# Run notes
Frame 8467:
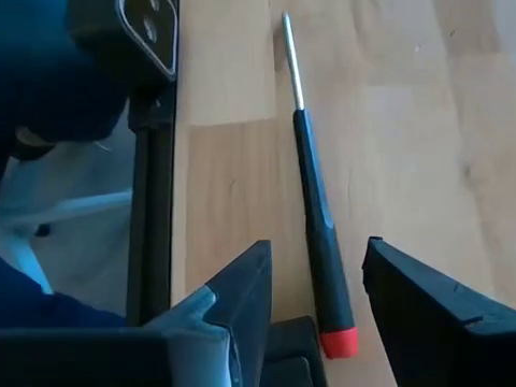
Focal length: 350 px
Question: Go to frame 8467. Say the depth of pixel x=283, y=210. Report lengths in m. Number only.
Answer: 0.163

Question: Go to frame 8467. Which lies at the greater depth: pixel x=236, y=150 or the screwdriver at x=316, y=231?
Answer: pixel x=236, y=150

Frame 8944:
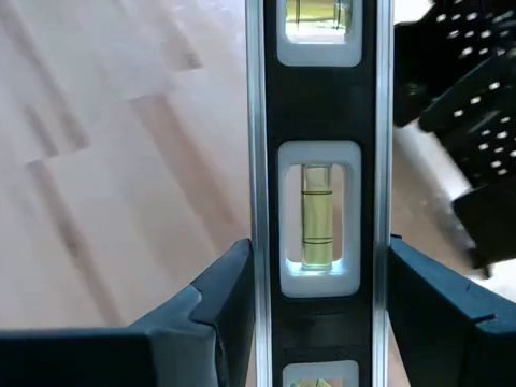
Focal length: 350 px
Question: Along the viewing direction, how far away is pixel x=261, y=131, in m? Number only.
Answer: 0.092

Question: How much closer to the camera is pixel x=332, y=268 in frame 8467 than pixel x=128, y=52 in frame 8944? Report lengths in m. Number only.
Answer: 0.185

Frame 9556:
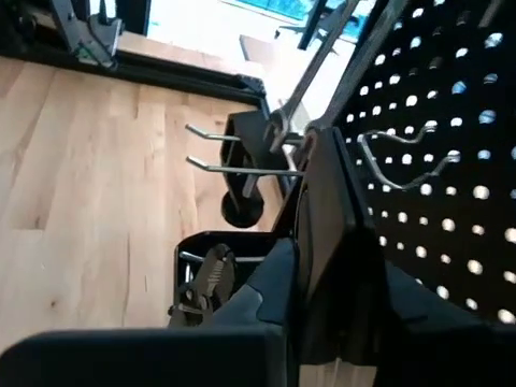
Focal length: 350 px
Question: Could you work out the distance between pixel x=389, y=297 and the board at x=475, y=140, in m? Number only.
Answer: 0.134

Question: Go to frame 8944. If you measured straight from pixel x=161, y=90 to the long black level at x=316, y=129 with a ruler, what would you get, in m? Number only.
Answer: 0.262

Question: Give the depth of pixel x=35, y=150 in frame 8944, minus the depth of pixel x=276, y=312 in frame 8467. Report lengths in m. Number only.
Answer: 0.103

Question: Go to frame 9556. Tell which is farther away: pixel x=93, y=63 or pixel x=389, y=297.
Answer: pixel x=93, y=63

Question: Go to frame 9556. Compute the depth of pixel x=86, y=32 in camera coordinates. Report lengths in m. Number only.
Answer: 0.633

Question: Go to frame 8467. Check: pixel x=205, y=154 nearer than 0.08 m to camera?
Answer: no

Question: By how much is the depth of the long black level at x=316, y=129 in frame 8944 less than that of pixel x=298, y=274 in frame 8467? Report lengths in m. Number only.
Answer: 0.063

